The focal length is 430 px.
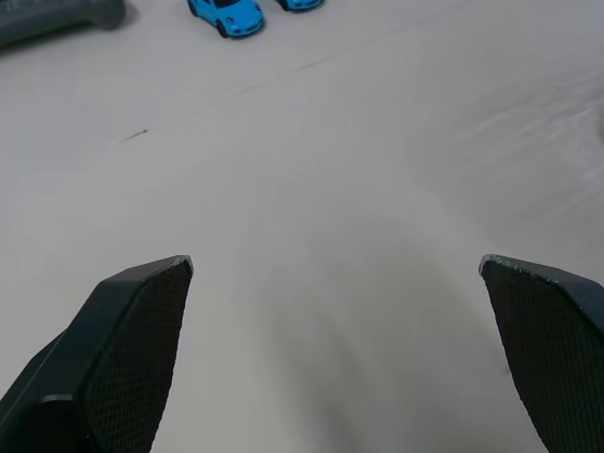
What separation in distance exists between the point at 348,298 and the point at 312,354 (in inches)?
1.45

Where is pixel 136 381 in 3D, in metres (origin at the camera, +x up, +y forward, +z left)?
(-0.025, 0.067, 0.027)

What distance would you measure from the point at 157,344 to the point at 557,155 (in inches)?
12.11

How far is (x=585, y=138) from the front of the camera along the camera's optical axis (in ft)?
0.997

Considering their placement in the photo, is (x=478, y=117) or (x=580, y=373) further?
(x=478, y=117)

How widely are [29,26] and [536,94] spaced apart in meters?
0.461

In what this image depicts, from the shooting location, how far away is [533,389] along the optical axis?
7.8 cm

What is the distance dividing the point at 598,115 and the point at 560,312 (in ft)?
1.043

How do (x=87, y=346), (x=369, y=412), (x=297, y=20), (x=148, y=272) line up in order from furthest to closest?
(x=297, y=20) → (x=369, y=412) → (x=148, y=272) → (x=87, y=346)

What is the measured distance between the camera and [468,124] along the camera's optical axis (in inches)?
12.56

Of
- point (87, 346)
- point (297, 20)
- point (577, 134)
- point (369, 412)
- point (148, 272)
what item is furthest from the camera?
point (297, 20)

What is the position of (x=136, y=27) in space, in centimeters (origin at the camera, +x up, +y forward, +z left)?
(20.6, 44.2, 17.1)

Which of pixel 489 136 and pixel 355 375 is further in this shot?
pixel 489 136

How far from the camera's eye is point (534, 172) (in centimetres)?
28.7

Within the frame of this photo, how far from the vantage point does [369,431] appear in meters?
0.189

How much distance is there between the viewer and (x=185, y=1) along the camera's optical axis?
0.470m

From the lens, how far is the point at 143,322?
0.071 meters

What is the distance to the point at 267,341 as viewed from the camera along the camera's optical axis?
219mm

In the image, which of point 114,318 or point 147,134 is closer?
point 114,318

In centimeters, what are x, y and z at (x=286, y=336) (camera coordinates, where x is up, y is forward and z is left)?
(-5.7, 22.1, 0.8)

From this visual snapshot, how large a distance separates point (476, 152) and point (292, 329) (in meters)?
0.182

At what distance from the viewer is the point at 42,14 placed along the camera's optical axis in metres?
0.407

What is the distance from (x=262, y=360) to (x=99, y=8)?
39.1 cm
